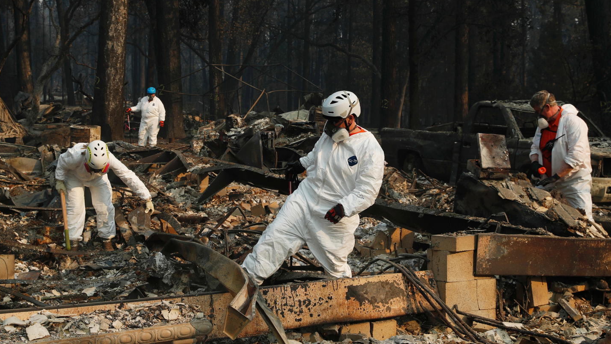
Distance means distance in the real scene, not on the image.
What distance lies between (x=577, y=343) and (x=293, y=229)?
7.63ft

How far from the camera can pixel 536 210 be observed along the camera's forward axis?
5.36 m

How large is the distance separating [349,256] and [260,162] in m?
5.18

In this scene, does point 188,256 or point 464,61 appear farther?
point 464,61

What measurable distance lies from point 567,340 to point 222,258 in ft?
8.81

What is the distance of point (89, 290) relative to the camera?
557 centimetres

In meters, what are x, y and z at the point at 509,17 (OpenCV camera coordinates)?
(7.23, -5.45, 20.24)

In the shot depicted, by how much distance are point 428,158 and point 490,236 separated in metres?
6.47

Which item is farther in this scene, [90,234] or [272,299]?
[90,234]

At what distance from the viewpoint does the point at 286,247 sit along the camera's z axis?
4495 millimetres

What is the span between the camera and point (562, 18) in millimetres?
37445

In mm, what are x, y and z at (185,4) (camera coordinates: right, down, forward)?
(-4826, -6769, 23549)

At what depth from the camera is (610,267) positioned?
483 cm

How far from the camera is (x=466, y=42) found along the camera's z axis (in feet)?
74.5

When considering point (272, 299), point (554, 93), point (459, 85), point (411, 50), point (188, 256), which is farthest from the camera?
point (554, 93)

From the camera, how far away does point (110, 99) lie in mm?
14892

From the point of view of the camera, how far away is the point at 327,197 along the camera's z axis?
4.63 meters

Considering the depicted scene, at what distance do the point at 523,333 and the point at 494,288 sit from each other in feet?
1.62

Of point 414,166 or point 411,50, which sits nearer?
point 414,166

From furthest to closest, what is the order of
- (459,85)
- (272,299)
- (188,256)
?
1. (459,85)
2. (188,256)
3. (272,299)

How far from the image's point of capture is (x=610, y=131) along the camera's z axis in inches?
627

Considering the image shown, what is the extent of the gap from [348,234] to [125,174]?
3.63 m

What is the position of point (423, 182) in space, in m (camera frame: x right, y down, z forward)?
(2.25, 0.20, 10.85)
